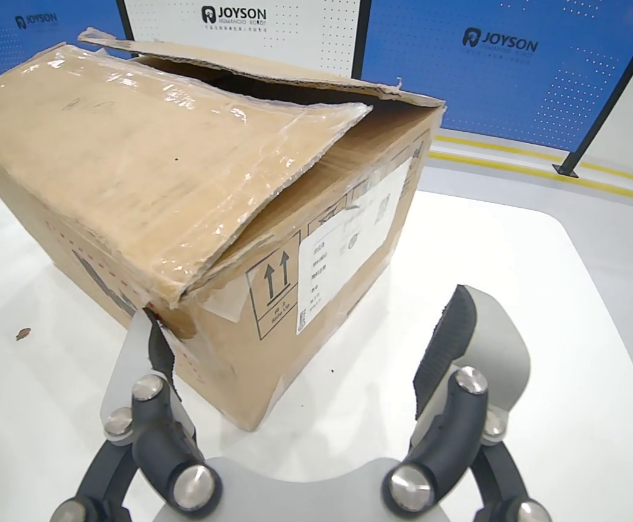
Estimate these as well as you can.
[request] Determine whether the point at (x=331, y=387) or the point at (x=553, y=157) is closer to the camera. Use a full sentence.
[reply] Between the point at (x=553, y=157) and the point at (x=331, y=387), the nearer to the camera turns out to be the point at (x=331, y=387).
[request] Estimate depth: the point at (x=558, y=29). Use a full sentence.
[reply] Measured from the camera, the point at (x=558, y=29) is 4.8 feet away.
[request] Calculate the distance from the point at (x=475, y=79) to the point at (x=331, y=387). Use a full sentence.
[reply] The distance from the point at (x=475, y=79) to the point at (x=331, y=387) is 7.0 feet.
